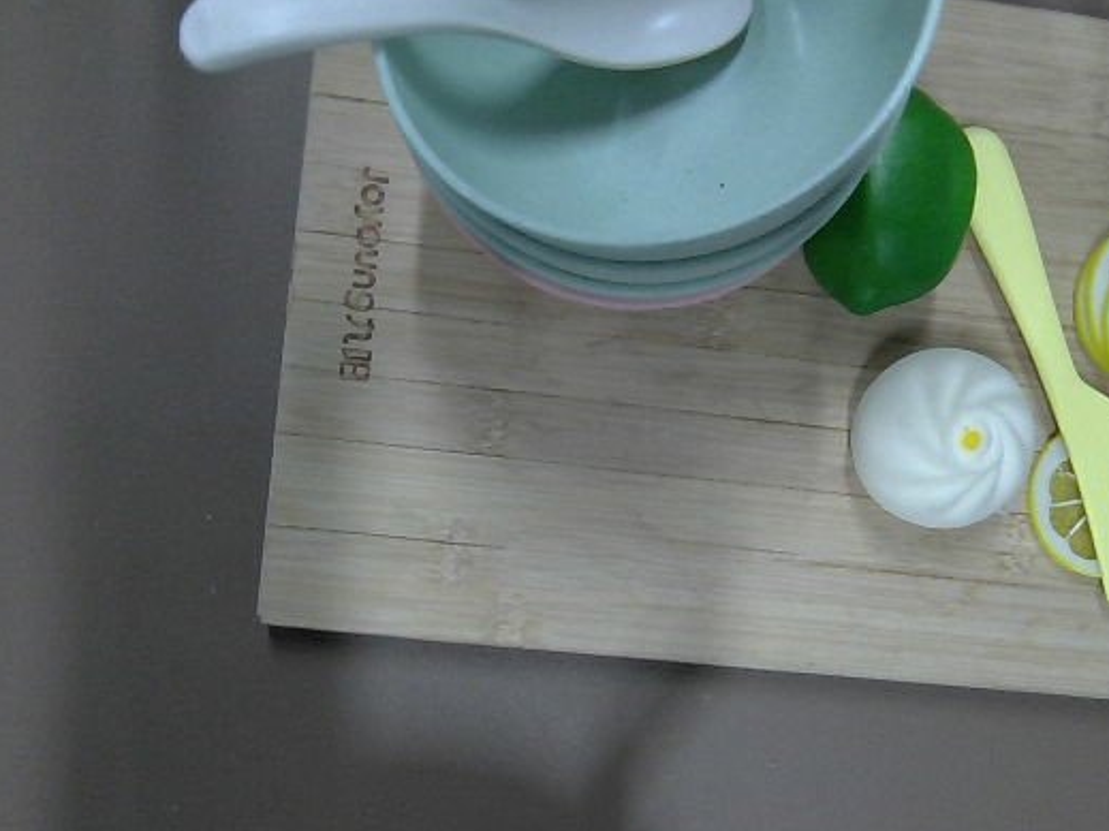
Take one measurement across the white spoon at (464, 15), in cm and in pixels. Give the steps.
Physical size ≈ 14.6 cm
Edge pixels: (182, 17), (748, 14)
Size in pixels = √((748 - 182)² + (17 - 14)²) = 566 px
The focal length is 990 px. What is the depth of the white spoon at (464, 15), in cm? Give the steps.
Distance = focal length · physical size / size in pixels = 990 · 14.6 / 566 = 25.5 cm
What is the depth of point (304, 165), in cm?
32.7
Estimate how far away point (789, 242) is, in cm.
25.1
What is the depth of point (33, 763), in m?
0.336
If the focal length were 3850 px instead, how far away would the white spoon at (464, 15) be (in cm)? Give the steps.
Distance = focal length · physical size / size in pixels = 3850 · 14.6 / 566 = 99.3 cm
